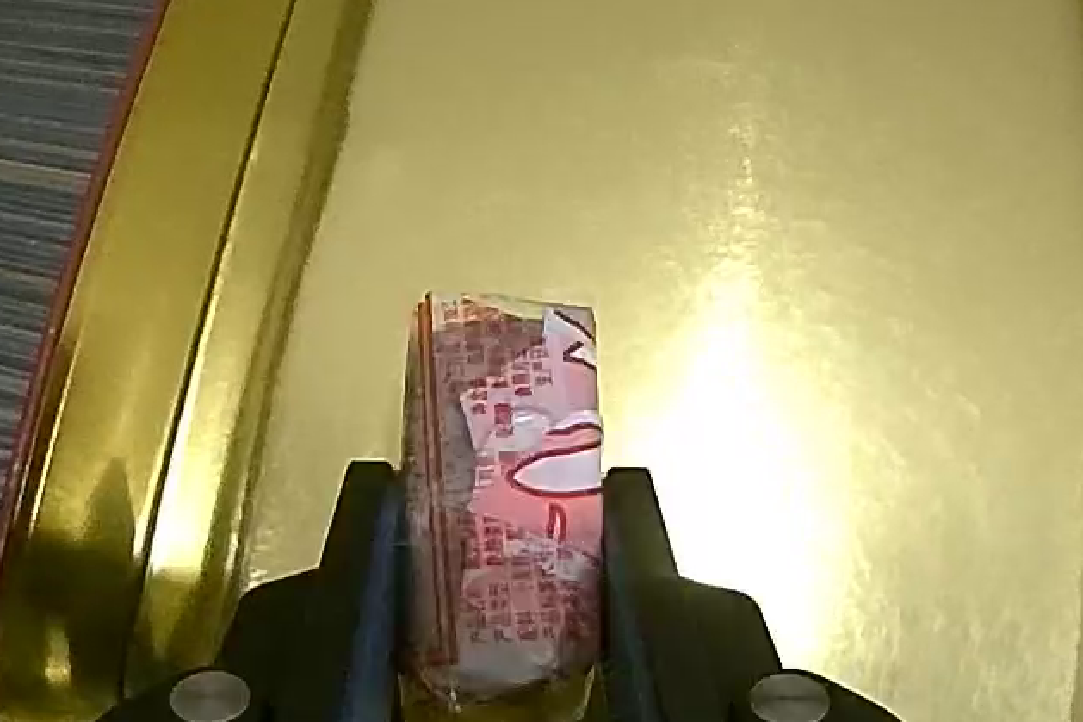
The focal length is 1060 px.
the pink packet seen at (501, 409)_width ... 2 centimeters
